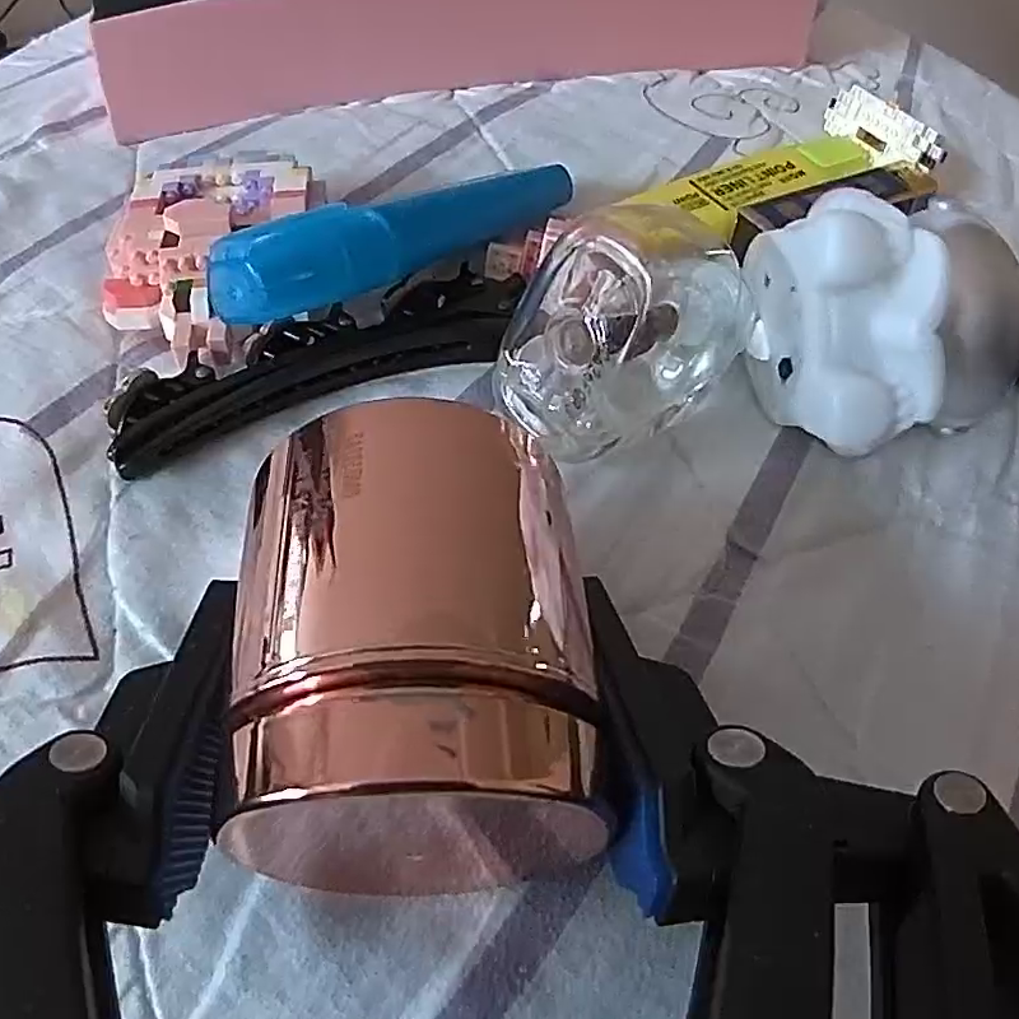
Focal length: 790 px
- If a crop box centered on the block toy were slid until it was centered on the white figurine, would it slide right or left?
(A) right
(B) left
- A
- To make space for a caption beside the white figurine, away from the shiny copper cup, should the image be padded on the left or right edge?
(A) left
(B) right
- B
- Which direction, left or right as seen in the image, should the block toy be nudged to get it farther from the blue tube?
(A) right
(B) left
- B
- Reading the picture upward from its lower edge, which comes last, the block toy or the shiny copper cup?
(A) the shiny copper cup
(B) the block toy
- B
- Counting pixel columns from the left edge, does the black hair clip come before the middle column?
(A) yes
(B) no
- A
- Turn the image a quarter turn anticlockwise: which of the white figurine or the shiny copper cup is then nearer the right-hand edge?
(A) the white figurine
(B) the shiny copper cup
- B
